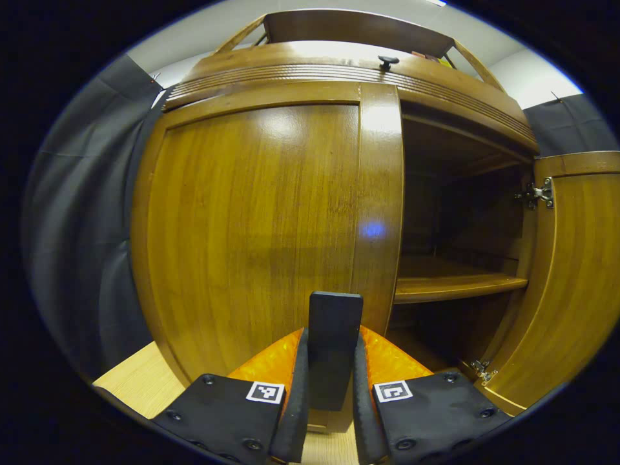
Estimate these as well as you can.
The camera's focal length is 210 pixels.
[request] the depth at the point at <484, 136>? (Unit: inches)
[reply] 6.8 inches.
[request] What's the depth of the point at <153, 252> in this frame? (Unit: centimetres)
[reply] 19.2 centimetres.
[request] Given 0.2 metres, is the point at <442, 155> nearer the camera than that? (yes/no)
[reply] No.
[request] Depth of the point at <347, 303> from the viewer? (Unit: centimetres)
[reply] 11.6 centimetres.
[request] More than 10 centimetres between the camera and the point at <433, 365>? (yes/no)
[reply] Yes.
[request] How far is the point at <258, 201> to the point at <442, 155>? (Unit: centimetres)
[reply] 31.9 centimetres.
